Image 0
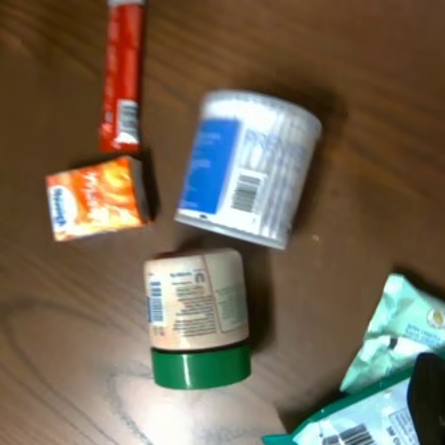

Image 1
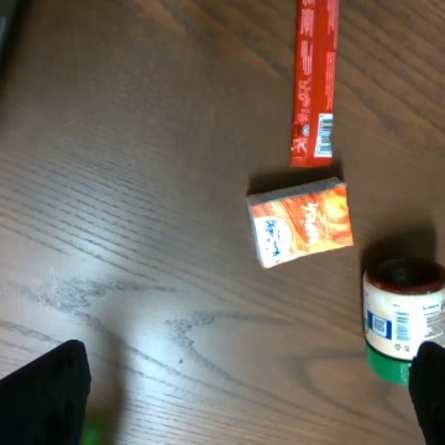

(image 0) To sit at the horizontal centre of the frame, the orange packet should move right.
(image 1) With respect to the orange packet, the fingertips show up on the left side of the frame.
